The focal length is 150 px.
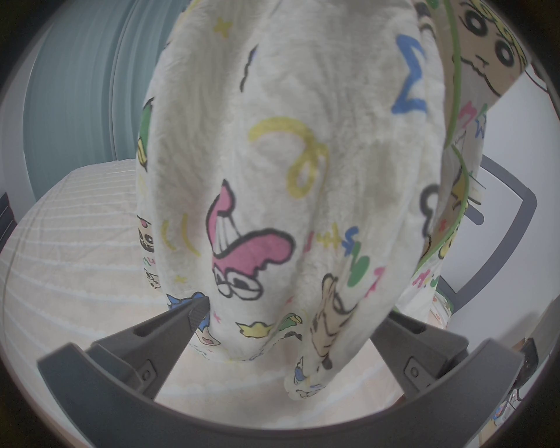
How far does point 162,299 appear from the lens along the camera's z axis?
8.56 inches

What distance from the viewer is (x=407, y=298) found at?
0.30m

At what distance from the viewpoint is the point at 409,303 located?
11.63 inches

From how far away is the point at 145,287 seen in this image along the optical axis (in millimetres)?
222
